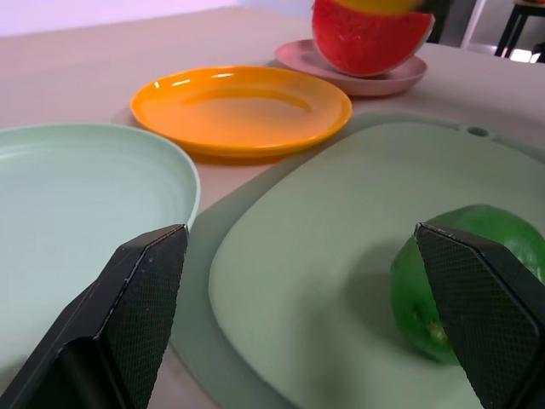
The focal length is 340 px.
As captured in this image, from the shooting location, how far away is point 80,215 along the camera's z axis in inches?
7.26

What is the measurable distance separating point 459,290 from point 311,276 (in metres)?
0.08

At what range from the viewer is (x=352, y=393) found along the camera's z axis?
0.12 m

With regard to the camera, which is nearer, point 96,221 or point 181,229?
point 181,229

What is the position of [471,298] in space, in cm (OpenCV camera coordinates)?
(4.4, 2.0, 7.3)

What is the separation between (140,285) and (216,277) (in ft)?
0.28

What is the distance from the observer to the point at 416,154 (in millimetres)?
259

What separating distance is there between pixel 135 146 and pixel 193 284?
0.415 feet

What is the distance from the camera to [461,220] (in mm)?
126

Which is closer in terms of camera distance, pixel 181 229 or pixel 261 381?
pixel 181 229

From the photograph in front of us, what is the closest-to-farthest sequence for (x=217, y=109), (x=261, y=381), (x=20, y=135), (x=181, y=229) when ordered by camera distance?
(x=181, y=229)
(x=261, y=381)
(x=20, y=135)
(x=217, y=109)

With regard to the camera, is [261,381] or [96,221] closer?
[261,381]

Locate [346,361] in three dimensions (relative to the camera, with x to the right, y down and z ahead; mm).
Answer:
(27, 58, 124)

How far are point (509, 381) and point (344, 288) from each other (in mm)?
91

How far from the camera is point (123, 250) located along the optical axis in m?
0.08

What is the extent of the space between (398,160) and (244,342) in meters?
0.18

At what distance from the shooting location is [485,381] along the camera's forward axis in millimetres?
69

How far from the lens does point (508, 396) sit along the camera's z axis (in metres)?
0.06

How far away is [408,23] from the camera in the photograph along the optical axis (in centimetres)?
33.1

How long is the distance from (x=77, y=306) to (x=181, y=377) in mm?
70

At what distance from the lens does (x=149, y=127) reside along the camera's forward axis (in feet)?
0.82

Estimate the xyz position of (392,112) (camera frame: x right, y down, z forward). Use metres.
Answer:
(0.116, -0.091, 0.325)

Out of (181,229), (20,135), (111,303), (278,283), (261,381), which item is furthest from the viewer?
(20,135)
